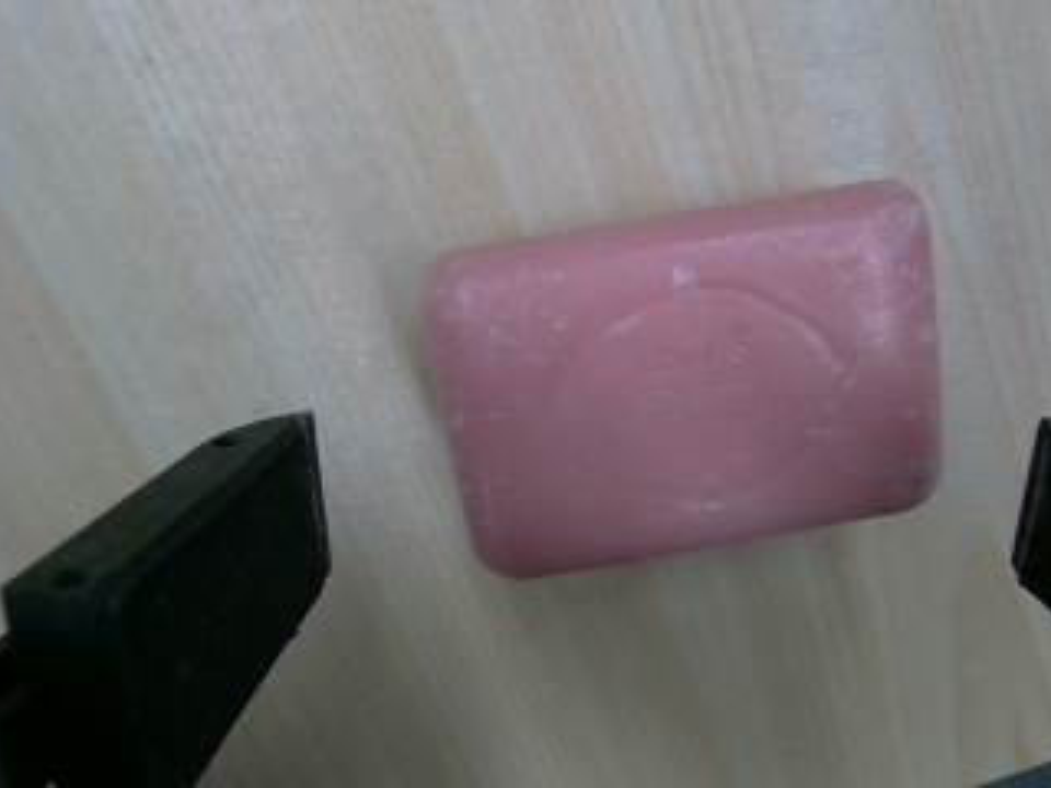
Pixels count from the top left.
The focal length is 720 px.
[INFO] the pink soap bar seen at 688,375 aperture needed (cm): 4.9
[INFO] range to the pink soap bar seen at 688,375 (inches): 4.1
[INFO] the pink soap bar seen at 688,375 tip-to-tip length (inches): 2.9
